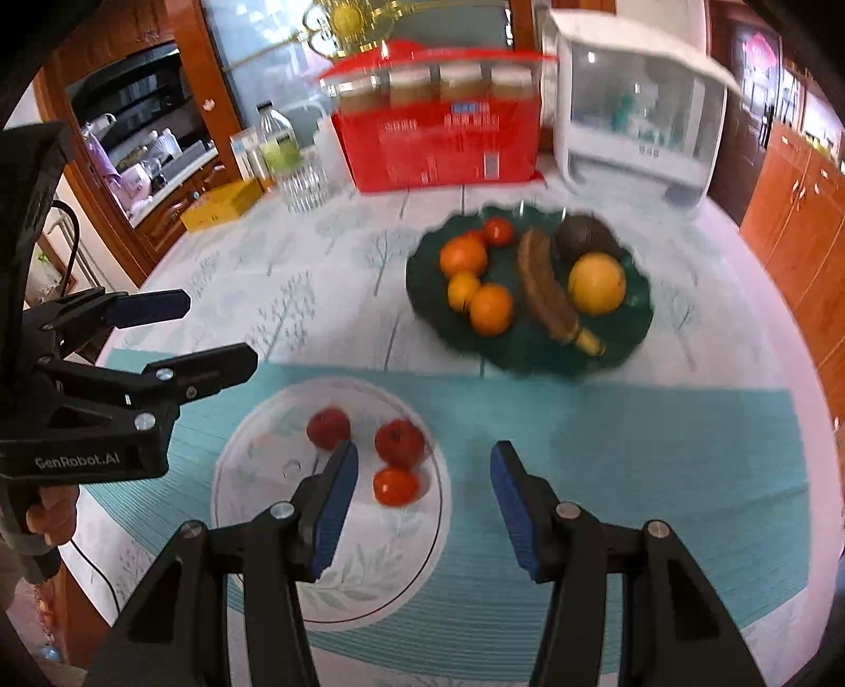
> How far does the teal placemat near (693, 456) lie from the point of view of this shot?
18.5 cm.
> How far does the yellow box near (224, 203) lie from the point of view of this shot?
48.5 cm.
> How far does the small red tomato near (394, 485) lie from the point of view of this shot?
19.3 cm.
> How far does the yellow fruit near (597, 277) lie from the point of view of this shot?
23.8 cm.
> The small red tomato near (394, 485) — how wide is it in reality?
Around 3.0 cm across.
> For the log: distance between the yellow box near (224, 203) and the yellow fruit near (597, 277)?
About 63.5 cm apart.
